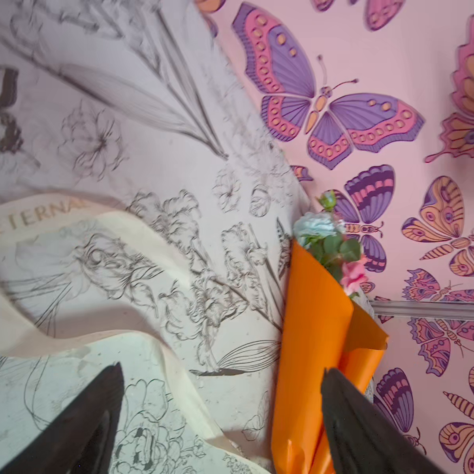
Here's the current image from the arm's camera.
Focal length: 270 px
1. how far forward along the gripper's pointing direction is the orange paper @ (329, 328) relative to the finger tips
209mm
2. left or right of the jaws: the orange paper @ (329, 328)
right
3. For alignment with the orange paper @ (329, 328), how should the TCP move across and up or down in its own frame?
153mm right, 189mm down
